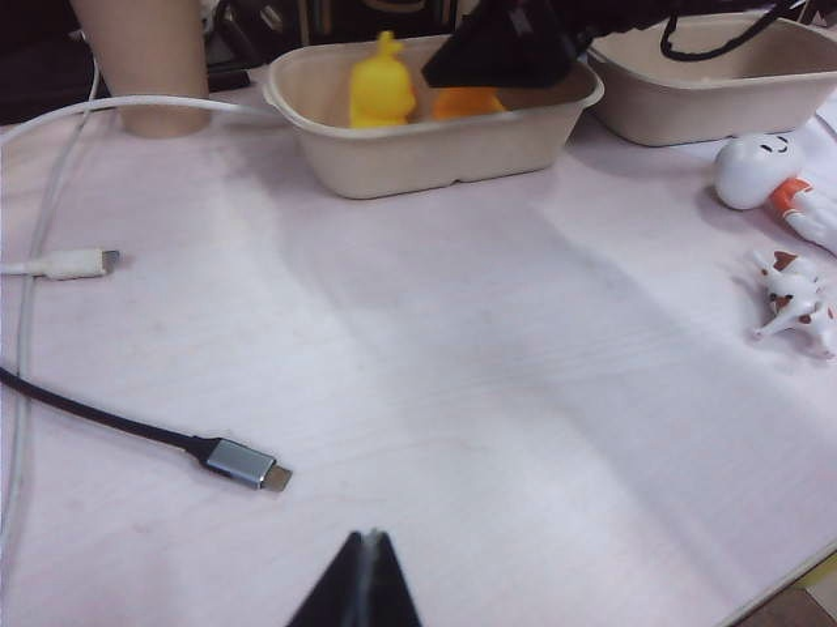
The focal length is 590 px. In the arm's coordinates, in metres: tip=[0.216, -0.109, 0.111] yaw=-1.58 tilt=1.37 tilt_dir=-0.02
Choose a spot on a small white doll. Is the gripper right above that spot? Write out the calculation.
Small white doll: pixel (756, 166)
Where the gripper would land: below the picture
Error right in the picture ~ 0.182 m
Error up in the picture ~ 0.247 m
Picture right, in the arm's axes = (cos(yaw), sin(yaw)) = (cos(-1.58), sin(-1.58)) = (-0.009, -1.000)
Picture up, in the arm's axes = (-sin(yaw), cos(yaw)) = (1.000, -0.009)
Move = error right * picture right + error up * picture up = 0.182 * (-0.009, -1.000) + 0.247 * (1.000, -0.009) = (0.245, -0.184) m
Target = tip + move = (0.216, -0.109) + (0.245, -0.184) = (0.461, -0.293) m
Length of the move = sqrt(0.245**2 + (-0.184)**2) = 0.306 m
Lined up (within 0.02 m)? 0.306 >= 0.02, so no
